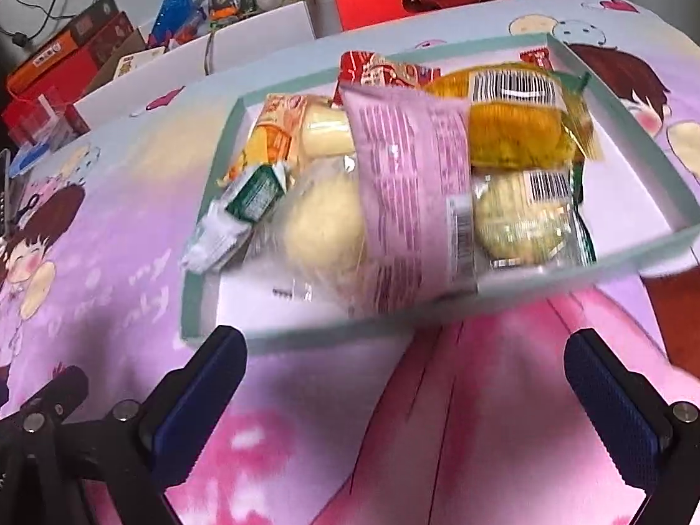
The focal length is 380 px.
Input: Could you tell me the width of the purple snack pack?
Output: about 4.6 centimetres
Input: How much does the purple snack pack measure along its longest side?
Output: about 9.0 centimetres
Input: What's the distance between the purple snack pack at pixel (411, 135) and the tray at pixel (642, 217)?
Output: about 15.6 centimetres
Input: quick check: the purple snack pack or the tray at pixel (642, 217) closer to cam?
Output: the purple snack pack
